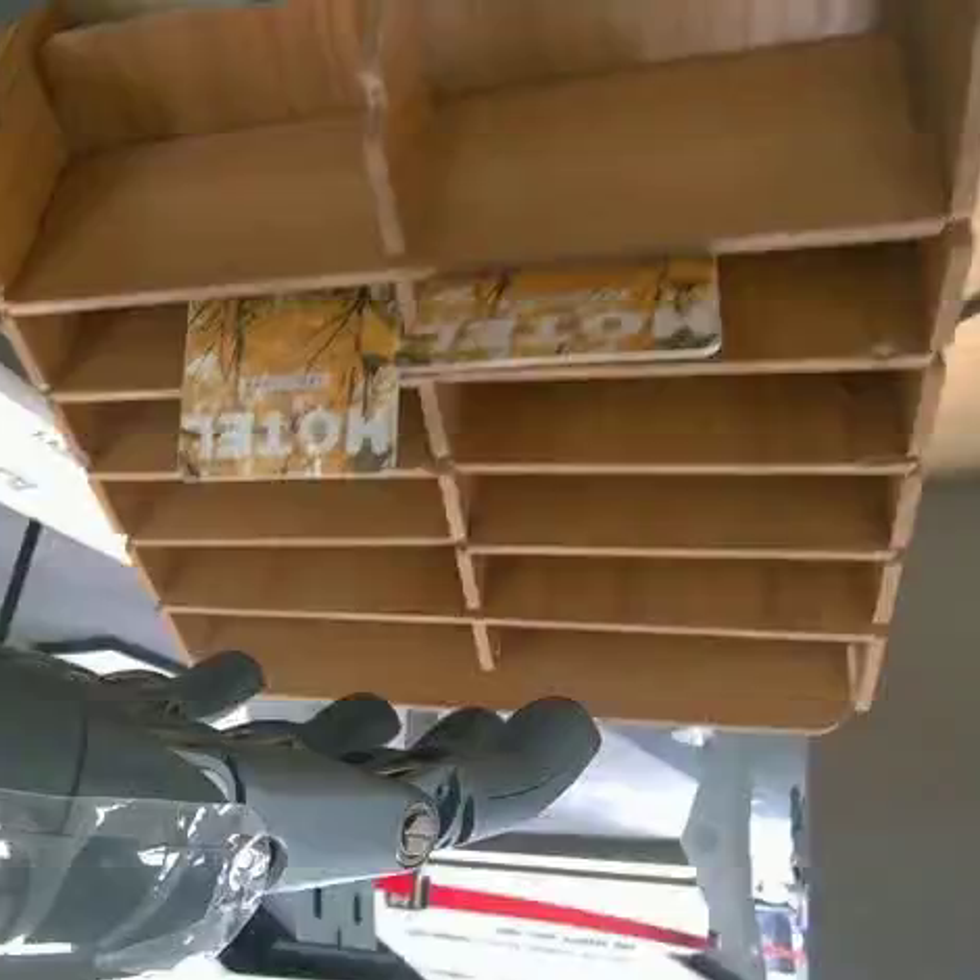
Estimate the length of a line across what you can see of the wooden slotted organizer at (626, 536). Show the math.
Physical size ~ 20.7 cm
Edges: (30, 365), (941, 365)
Apparent size = 941 - 30 = 911 px
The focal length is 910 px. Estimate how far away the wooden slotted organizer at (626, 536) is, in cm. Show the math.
Depth = focal length * physical size / apparent size = 910 * 20.7 / 911 = 20.7 cm
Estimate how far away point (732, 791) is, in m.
3.358
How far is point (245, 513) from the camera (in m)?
0.261
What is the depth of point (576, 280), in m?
0.173
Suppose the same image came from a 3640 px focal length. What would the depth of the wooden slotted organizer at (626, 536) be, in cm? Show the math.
Depth = focal length * physical size / apparent size = 3640 * 20.7 / 911 = 82.7 cm
